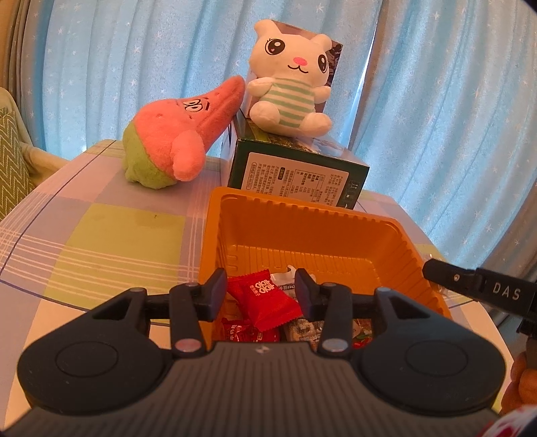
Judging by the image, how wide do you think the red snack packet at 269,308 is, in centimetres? Looks like 3.6cm.
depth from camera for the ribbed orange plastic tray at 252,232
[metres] 0.313m, roughly.
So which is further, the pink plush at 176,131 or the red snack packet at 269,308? The pink plush is deeper.
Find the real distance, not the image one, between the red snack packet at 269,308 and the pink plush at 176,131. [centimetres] ~28.9cm
